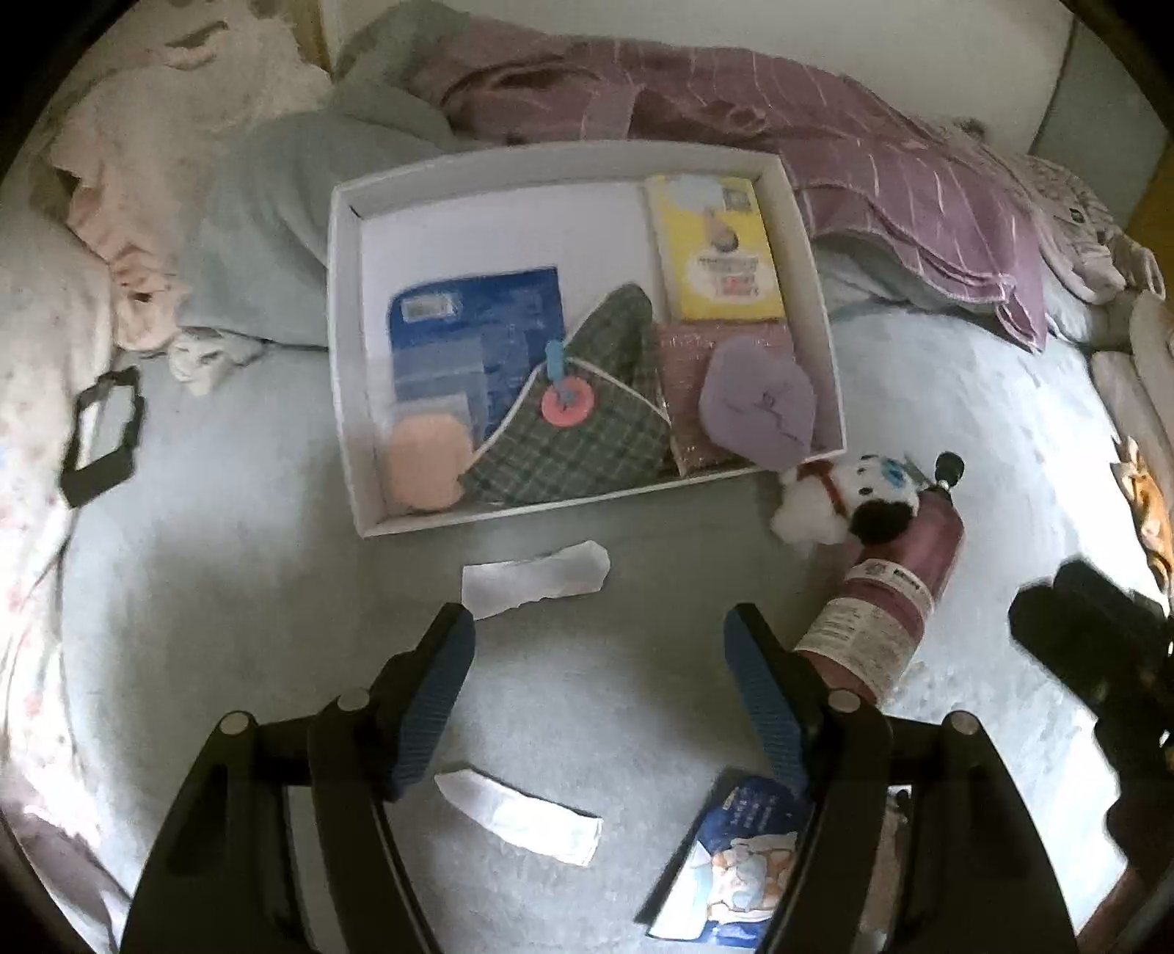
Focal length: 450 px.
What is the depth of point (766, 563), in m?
0.23
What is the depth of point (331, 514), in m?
0.23
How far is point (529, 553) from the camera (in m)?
0.22
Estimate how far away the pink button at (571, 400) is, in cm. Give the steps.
Physical span ~ 2.5 cm
Opposite edges: (543, 417), (592, 389)
Span in pixels = sqrt((592 - 543)**2 + (417 - 389)**2) = 56 px
Distance from the camera = focal length * physical span / span in pixels = 450 * 2.5 / 56 = 20.1 cm
